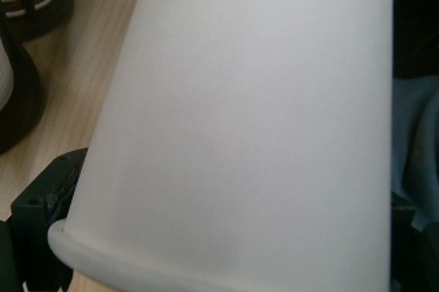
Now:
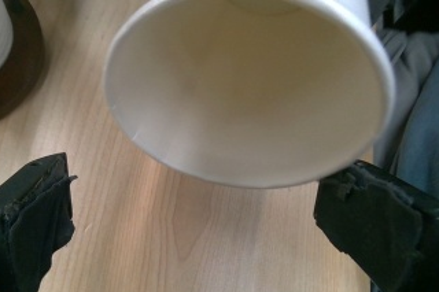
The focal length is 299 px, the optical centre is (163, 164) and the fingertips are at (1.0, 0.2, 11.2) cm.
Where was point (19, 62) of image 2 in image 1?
[19, 103]
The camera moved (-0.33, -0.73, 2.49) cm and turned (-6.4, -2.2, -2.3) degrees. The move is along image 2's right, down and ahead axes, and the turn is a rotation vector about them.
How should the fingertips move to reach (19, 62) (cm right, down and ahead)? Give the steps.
In image 1: (19, 103)
Lens distortion: small
Corrected for the turn = (19, 103) rotated by (6.4, 2.2, 2.3) degrees = (32, 63)
Shift in x = 32 − 19 = 13 px
Pixels from centre = 32 − 163 = -131 px
Depth = (focal length × move right − pixels from centre × move ahead) / shift = (299 × (-0.33) − (-131) × 2.49) / 13 = (-98.67 − (-326.19)) / 13 = 227.52 / 13 = 17.5 cm
Right of the camera = (x − centre x) × depth / focal length = (19 − 163) × 17.5 / 299 = -8.4 cm
Down from the camera = (y − centre y) × depth / focal length = (62 − 164) × 17.5 / 299 = -6.0 cm
Offset = (right, down, depth) − fingertips = (-8.4, -6.0, 17.5) − (1.0, 0.2, 11.2) = (-9.4, -6.2, 6.3) cm
If I closed now, would that point be between the fingertips? no
